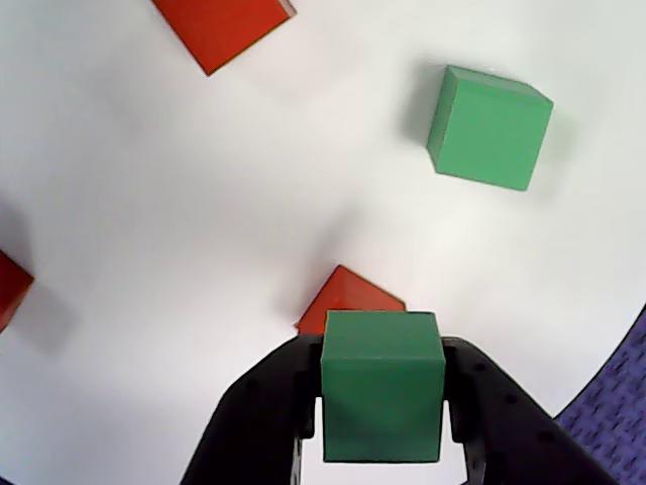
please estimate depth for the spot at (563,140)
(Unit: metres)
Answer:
0.137 metres.
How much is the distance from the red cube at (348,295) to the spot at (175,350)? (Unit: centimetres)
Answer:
5.5 centimetres.
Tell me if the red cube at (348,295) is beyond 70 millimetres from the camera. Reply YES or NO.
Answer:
YES.
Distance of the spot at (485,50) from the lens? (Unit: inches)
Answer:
5.0 inches.
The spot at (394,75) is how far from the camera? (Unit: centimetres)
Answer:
12.8 centimetres.
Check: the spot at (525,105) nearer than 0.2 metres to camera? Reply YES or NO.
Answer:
YES.
